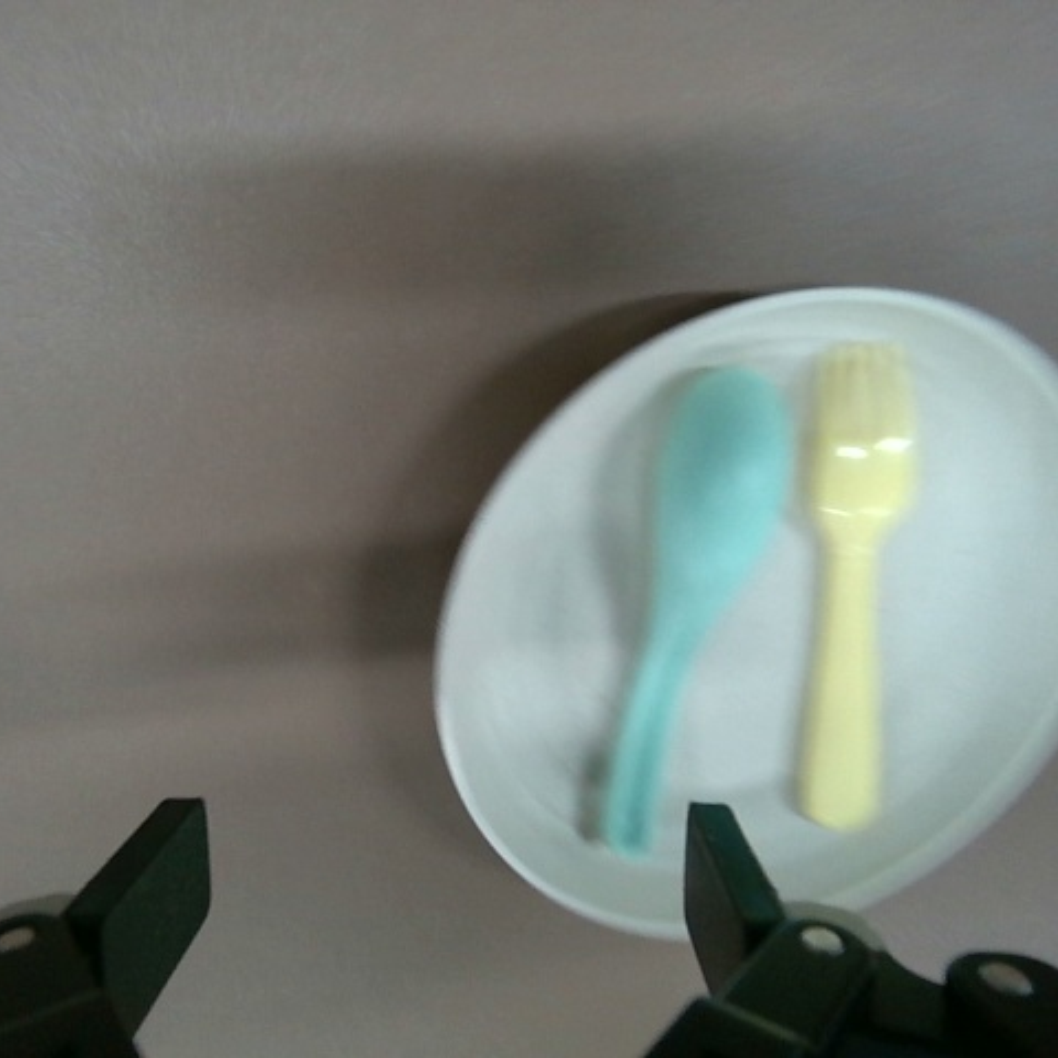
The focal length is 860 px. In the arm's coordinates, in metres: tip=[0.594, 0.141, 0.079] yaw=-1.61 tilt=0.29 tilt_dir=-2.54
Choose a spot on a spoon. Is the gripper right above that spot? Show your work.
Spoon: at (726, 457)
Spot straight below the gripper: (410, 662)
Error right in the image ≈ 0.082 m
Error up in the image ≈ 0.061 m
Image right, in the arm's axes = (cos(yaw), sin(yaw)) = (cos(-1.61), sin(-1.61)) = (-0.039, -0.999)
Image up, in the arm's axes = (-sin(yaw), cos(yaw)) = (0.999, -0.039)
Move = error right * image right + error up * image up = 0.082 * (-0.039, -0.999) + 0.061 * (0.999, -0.039) = (0.058, -0.084) m
New position = tip + move = (0.594, 0.141) + (0.058, -0.084) = (0.652, 0.057) m
Length of the move = sqrt(0.058^2 + (-0.084)^2) = 0.102 m
Lined up (within 0.02 m)? 0.102 >= 0.02, so no
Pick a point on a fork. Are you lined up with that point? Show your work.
Fork: at (862, 446)
Spot straight below the gripper: (410, 662)
Error right in the image ≈ 0.124 m
Error up in the image ≈ 0.060 m
Image right, in the arm's axes = (cos(yaw), sin(yaw)) = (cos(-1.61), sin(-1.61)) = (-0.039, -0.999)
Image up, in the arm's axes = (-sin(yaw), cos(yaw)) = (0.999, -0.039)
Move = error right * image right + error up * image up = 0.124 * (-0.039, -0.999) + 0.060 * (0.999, -0.039) = (0.055, -0.126) m
New position = tip + move = (0.594, 0.141) + (0.055, -0.126) = (0.649, 0.015) m
Length of the move = sqrt(0.055^2 + (-0.126)^2) = 0.137 m
Lined up (within 0.02 m)? 0.137 >= 0.02, so no
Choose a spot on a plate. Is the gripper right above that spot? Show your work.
Plate: at (1001, 571)
Spot straight below the gripper: (410, 662)
Error right in the image ≈ 0.185 m
Error up in the image ≈ 0.013 m
Image right, in the arm's axes = (cos(yaw), sin(yaw)) = (cos(-1.61), sin(-1.61)) = (-0.039, -0.999)
Image up, in the arm's axes = (-sin(yaw), cos(yaw)) = (0.999, -0.039)
Move = error right * image right + error up * image up = 0.185 * (-0.039, -0.999) + 0.013 * (0.999, -0.039) = (0.006, -0.185) m
New position = tip + move = (0.594, 0.141) + (0.006, -0.185) = (0.600, -0.044) m
Length of the move = sqrt(0.006^2 + (-0.185)^2) = 0.185 m
Lined up (within 0.02 m)? 0.185 >= 0.02, so no
